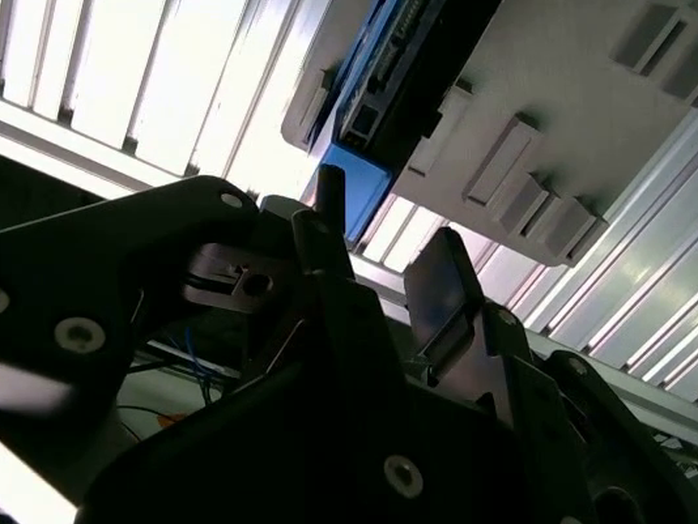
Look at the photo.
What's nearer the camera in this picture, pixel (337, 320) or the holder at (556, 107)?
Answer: pixel (337, 320)
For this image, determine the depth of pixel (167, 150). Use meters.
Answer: approx. 0.318 meters
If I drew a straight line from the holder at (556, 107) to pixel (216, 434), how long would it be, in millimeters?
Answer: approx. 289 millimeters
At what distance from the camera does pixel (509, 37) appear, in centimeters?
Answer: approx. 27.6 centimeters
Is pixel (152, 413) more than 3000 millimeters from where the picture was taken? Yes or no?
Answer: no
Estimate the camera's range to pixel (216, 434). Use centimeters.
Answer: approx. 6.7 centimeters
